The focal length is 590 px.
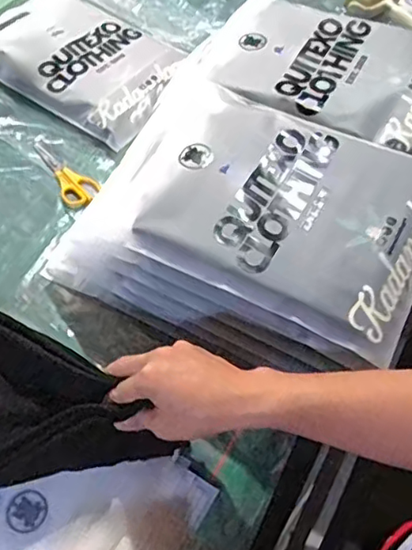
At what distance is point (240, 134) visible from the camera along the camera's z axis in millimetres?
647

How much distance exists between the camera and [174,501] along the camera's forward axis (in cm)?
57.3

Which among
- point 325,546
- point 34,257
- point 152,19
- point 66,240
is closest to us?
point 325,546

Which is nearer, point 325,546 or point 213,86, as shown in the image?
point 325,546

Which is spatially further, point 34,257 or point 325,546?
point 34,257

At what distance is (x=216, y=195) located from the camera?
1.968ft

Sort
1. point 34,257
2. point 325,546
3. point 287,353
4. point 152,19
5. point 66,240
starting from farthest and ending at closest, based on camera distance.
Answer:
point 152,19 > point 34,257 > point 66,240 > point 287,353 > point 325,546

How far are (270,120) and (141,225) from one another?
0.197 metres

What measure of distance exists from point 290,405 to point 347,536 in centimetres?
13.4

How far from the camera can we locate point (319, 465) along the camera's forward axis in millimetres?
573

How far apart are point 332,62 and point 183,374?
0.453 m

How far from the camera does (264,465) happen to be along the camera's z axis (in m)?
0.604

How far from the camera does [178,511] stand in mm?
570

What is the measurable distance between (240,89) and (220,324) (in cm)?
28.8

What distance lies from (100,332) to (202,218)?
0.185 m

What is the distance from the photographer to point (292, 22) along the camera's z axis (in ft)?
2.524

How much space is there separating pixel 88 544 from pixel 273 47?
606 mm

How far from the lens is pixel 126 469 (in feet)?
1.875

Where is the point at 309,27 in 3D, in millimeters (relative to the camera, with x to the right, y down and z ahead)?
(137, -327, 762)

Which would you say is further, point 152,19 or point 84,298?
point 152,19

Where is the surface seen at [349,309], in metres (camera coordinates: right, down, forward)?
(0.131, 0.031, 0.534)

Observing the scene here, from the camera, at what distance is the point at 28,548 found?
54.0 cm

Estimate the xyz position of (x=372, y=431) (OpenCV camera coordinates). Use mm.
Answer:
(133, 125, 473)
